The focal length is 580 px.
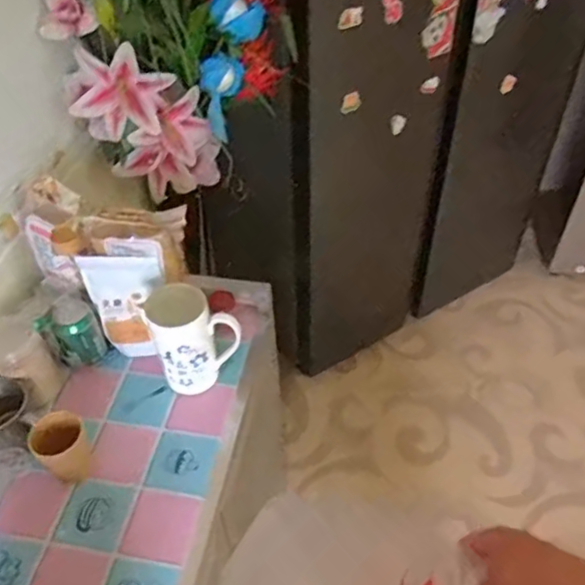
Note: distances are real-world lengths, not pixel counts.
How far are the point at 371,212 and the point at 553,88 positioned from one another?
661 mm

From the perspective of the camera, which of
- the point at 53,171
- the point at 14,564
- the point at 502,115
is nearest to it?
the point at 14,564

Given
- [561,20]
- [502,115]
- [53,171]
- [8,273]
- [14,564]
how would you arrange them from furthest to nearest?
[502,115]
[561,20]
[53,171]
[8,273]
[14,564]

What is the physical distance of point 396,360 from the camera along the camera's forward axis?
1713mm

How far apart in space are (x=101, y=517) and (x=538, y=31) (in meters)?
1.50

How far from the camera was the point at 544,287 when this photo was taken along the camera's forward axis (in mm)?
2009

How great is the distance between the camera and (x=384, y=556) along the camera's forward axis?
4.882 feet

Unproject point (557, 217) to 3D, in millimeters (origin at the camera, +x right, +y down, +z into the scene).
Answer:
(930, -261, 2045)

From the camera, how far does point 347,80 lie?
1.28 meters

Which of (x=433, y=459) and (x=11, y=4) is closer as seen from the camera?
(x=11, y=4)

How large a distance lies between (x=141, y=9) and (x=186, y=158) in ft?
0.88

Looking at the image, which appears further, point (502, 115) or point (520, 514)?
point (502, 115)

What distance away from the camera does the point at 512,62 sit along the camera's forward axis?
159.4cm

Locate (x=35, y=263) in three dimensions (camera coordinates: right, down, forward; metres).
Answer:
(-0.436, -0.048, 0.974)

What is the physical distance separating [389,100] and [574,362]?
3.583ft

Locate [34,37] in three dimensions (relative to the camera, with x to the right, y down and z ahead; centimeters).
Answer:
(-43.6, -43.1, 97.9)

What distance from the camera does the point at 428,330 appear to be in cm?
182.8

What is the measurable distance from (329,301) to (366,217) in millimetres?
253

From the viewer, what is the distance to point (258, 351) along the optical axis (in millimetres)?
1070

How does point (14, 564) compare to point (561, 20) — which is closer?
point (14, 564)

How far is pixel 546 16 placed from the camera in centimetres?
145.7

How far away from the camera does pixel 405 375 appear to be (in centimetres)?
170.1

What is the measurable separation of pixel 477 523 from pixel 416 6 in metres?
1.22
